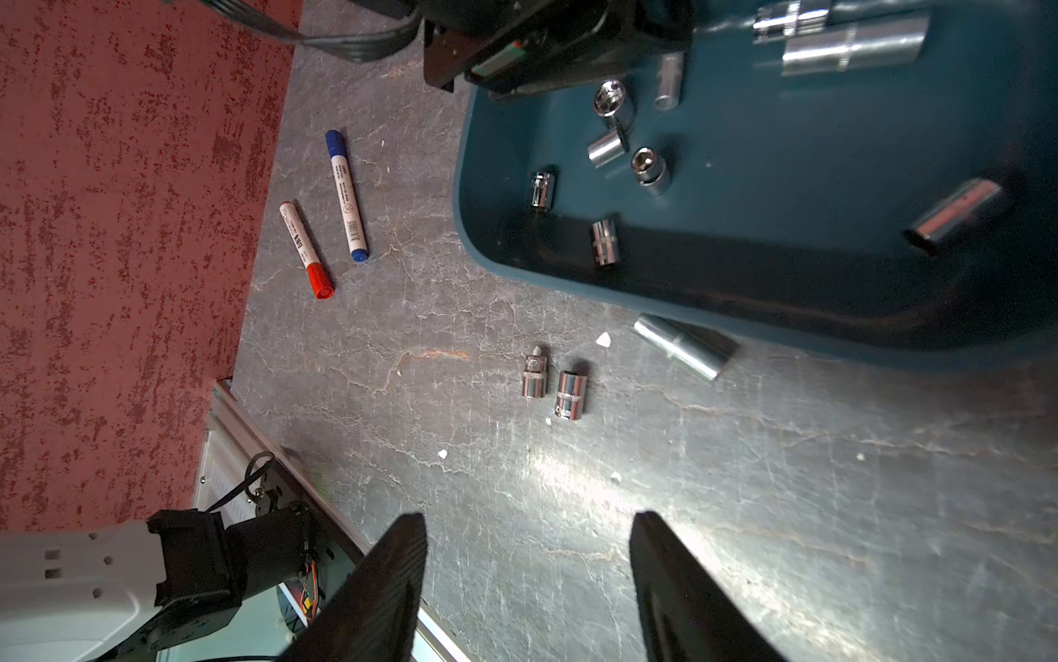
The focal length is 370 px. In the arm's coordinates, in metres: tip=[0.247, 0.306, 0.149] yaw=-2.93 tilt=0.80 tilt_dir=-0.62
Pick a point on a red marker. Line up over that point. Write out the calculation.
Red marker: at (317, 277)
Where the gripper would land: (663, 446)
Offset right in the picture: about -0.342 m
Offset up in the picture: about 0.125 m
Picture right, in the arm's axes = (cos(yaw), sin(yaw)) = (cos(-2.93), sin(-2.93)) = (-0.978, -0.210)
Picture up, in the arm's axes = (-sin(yaw), cos(yaw)) = (0.210, -0.978)
Move = offset right * picture right + offset up * picture up = -0.342 * (-0.978, -0.210) + 0.125 * (0.210, -0.978) = (0.361, -0.050) m
New position = tip + move = (0.247, 0.306) + (0.361, -0.050) = (0.608, 0.256) m
Length of the move = sqrt(0.361^2 + (-0.050)^2) = 0.364 m
Lined up to begin with (within 0.02 m)? 0.364 >= 0.02, so no
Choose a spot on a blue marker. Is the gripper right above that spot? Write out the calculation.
Blue marker: at (336, 145)
Where the gripper would land: (663, 446)
Offset right in the picture: about -0.318 m
Offset up in the picture: about 0.252 m
Picture right, in the arm's axes = (cos(yaw), sin(yaw)) = (cos(-2.93), sin(-2.93)) = (-0.978, -0.210)
Picture up, in the arm's axes = (-sin(yaw), cos(yaw)) = (0.210, -0.978)
Move = offset right * picture right + offset up * picture up = -0.318 * (-0.978, -0.210) + 0.252 * (0.210, -0.978) = (0.364, -0.180) m
New position = tip + move = (0.247, 0.306) + (0.364, -0.180) = (0.611, 0.126) m
Length of the move = sqrt(0.364^2 + (-0.180)^2) = 0.406 m
Lined up (within 0.02 m)? 0.406 >= 0.02, so no
